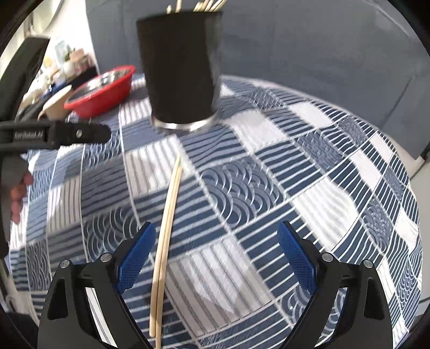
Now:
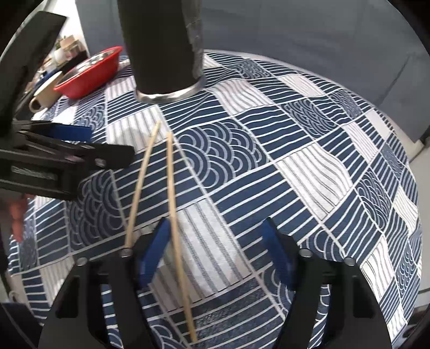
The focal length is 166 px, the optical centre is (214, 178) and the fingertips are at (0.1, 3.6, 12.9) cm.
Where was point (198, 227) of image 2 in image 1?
[223, 262]
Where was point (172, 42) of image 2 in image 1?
[195, 74]
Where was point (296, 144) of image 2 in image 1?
[309, 180]
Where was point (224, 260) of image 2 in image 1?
[247, 291]
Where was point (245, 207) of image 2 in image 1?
[266, 244]
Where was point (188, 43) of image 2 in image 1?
[210, 76]
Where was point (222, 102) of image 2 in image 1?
[240, 137]
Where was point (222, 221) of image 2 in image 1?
[246, 258]
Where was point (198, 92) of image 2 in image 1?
[215, 125]
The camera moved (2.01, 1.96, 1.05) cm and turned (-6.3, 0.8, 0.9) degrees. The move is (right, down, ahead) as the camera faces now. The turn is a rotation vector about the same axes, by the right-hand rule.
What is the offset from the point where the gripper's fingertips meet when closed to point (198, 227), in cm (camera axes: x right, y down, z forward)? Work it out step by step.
In image 1: (223, 262)
Lens distortion: too large to triangulate
Depth ≈ 12.4 cm
Right of the camera = (x - centre x) · depth / focal length = (198 - 214) · 12.4 / 166 = -1.2 cm
Down from the camera = (y - centre y) · depth / focal length = (227 - 178) · 12.4 / 166 = 3.7 cm
Offset = (right, down, depth) - fingertips = (-1.2, 3.7, 12.4) - (0.1, 3.6, 12.9) = (-1.3, 0.1, -0.5) cm
Would closing now pinch that exact spot? yes
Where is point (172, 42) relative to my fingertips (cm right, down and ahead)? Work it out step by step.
In image 1: (195, 74)
Lens distortion: too large to triangulate
Depth ≈ 13.5 cm
Right of the camera ≈ -4.7 cm
Down from the camera ≈ -15.4 cm
Offset = (right, down, depth) - fingertips = (-4.7, -15.4, 13.5) - (0.1, 3.6, 12.9) = (-4.8, -19.0, 0.6) cm
Would closing now pinch that exact spot? no
